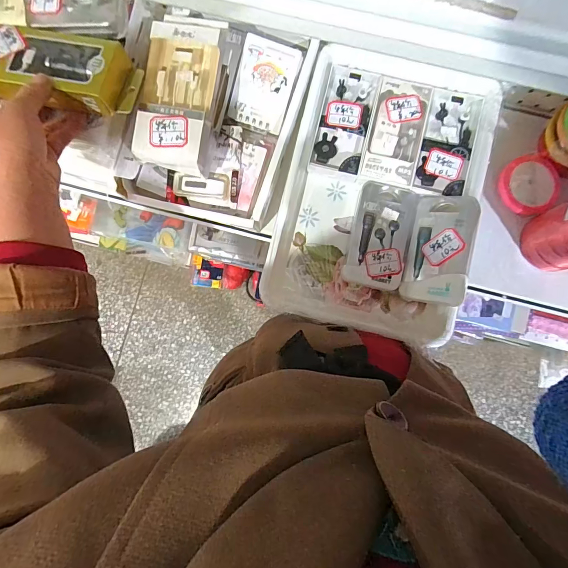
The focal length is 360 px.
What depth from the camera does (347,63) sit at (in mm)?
526

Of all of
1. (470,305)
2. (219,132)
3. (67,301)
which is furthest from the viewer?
(470,305)

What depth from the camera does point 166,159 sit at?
46.1 cm

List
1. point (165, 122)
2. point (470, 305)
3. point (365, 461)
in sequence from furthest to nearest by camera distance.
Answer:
point (470, 305) > point (165, 122) > point (365, 461)

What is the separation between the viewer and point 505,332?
0.79m

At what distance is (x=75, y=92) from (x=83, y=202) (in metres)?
0.51

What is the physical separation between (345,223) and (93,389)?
14.87 inches

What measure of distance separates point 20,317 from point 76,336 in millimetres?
46

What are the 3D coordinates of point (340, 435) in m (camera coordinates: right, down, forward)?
(0.035, 0.093, 0.220)

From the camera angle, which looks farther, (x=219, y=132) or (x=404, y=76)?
(x=404, y=76)

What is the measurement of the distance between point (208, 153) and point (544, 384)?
1247 millimetres

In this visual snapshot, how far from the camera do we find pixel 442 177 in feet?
1.63

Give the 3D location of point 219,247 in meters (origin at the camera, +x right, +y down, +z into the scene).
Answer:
(-0.141, -0.080, 0.776)

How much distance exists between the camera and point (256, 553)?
0.517 feet

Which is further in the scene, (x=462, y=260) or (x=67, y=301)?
(x=462, y=260)

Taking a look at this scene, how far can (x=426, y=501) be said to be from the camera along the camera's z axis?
0.18m

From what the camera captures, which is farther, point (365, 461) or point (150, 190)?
point (150, 190)

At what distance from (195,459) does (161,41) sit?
47.7 centimetres

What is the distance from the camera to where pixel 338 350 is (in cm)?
35.2

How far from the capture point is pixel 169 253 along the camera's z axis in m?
0.82

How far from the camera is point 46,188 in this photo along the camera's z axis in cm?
34.0

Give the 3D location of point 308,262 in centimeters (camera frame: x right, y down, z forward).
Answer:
(3.5, -3.1, 51.6)

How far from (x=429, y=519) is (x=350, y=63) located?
0.57m
